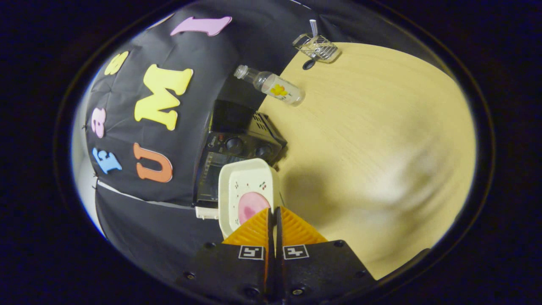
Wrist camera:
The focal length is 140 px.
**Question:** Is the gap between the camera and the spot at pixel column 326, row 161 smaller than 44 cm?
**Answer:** yep

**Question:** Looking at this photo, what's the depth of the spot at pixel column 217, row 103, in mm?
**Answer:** 327 mm

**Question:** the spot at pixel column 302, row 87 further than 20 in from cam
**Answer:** nope

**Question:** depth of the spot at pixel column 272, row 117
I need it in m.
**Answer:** 0.438 m

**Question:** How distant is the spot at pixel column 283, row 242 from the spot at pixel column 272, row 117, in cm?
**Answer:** 42.1 cm

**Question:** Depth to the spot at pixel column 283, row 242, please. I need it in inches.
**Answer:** 3.0 in

